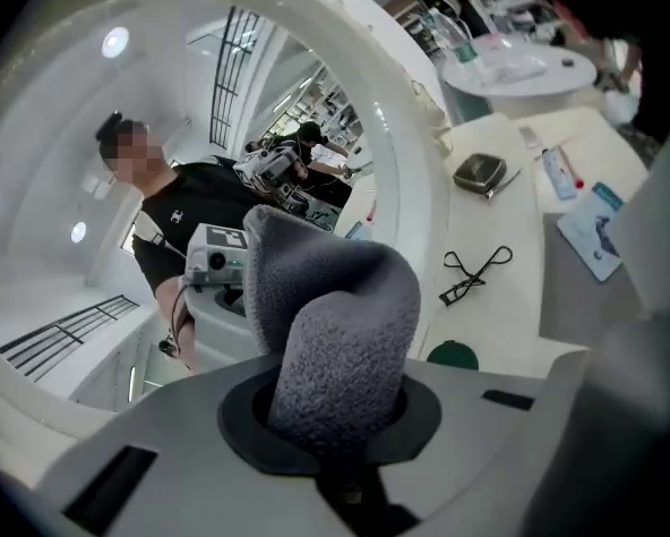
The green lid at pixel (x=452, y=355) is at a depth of 0.148 m.
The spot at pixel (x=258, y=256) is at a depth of 0.092 m.
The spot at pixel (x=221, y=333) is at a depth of 0.091 m.
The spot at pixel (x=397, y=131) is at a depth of 0.152 m.
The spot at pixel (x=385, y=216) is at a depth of 0.170 m.
